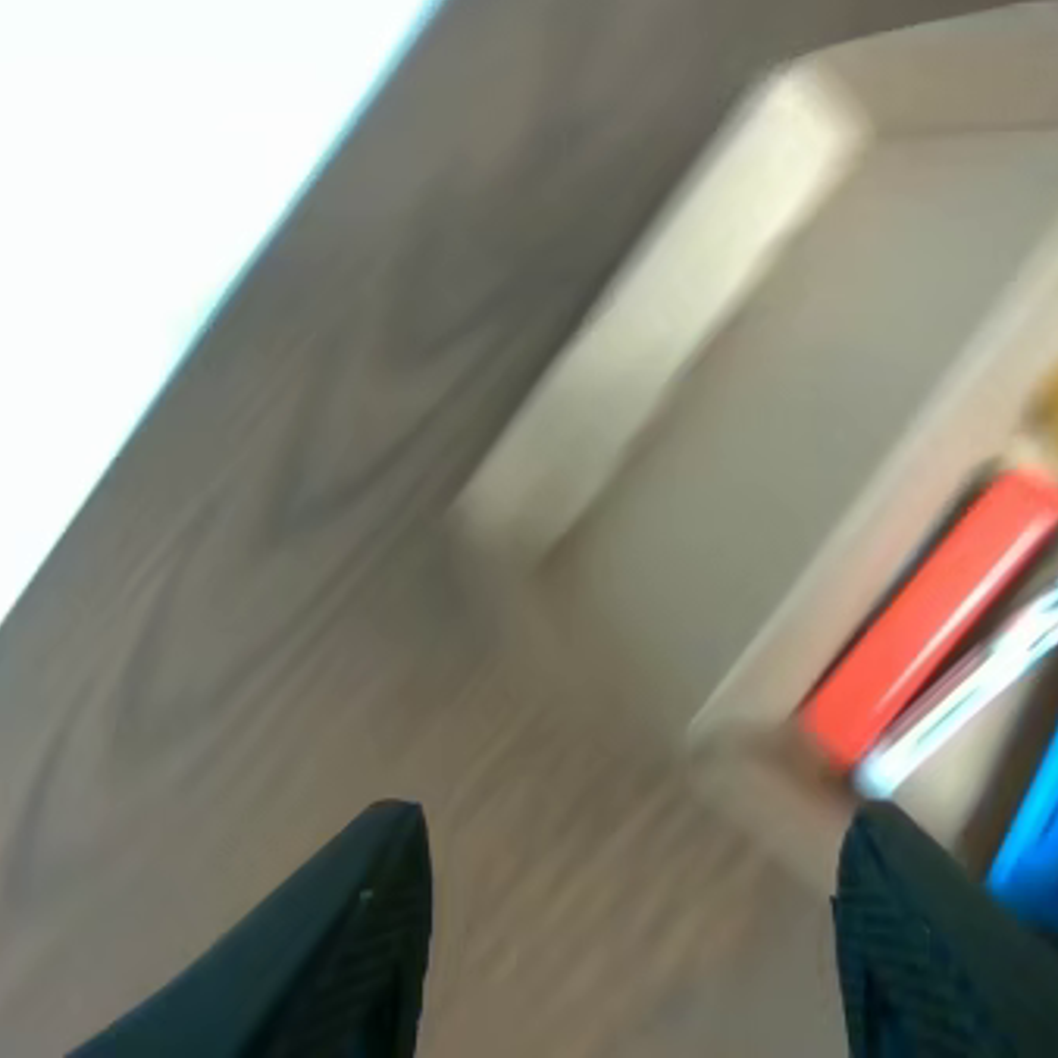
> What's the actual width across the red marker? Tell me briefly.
Somewhere near 2 cm.
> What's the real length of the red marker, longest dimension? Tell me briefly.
About 10 cm.
